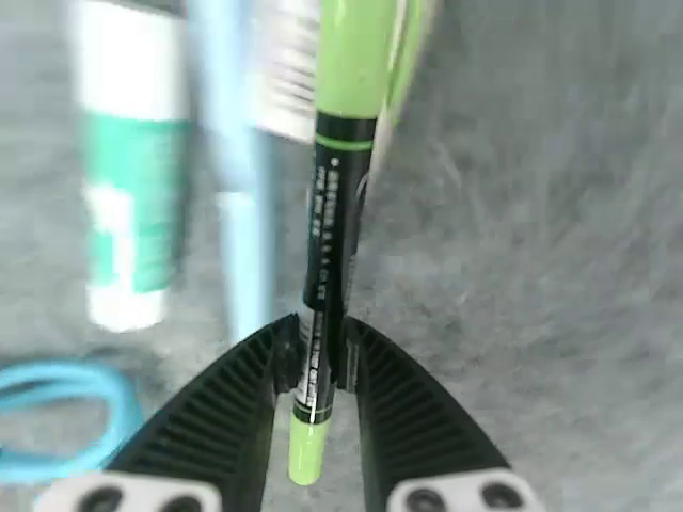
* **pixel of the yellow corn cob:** Can't see any yellow corn cob.
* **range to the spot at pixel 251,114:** 12.1 cm.
